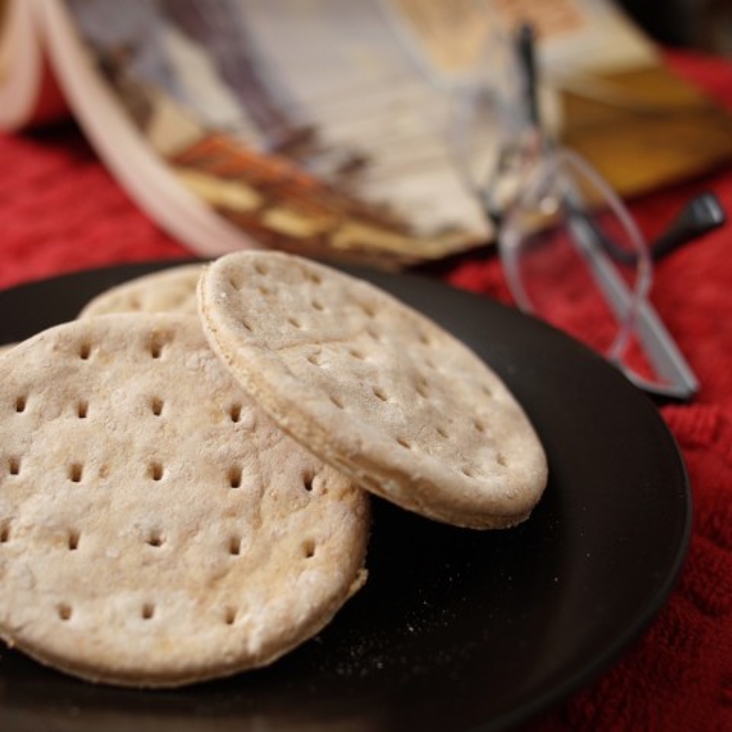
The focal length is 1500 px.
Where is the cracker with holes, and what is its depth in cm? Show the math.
Pixel: (375, 389)
Opposite edges: (205, 270), (534, 502)
Size in the image = sqrt((534 - 205)^2 + (502 - 270)^2) = 403 px
Actual size: about 8.0 cm
Depth = focal length * actual size / size in the image = 1500 * 8.0 / 403 = 29.8 cm
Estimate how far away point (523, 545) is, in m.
0.298
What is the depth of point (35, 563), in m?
0.275
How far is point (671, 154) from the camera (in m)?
0.518
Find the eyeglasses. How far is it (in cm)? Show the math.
Pixel: (577, 235)
Opposite edges: (479, 92), (680, 397)
Size in the image = sqrt((680 - 479)^2 + (397 - 92)^2) = 365 px
Actual size: about 10.6 cm
Depth = focal length * actual size / size in the image = 1500 * 10.6 / 365 = 43.6 cm
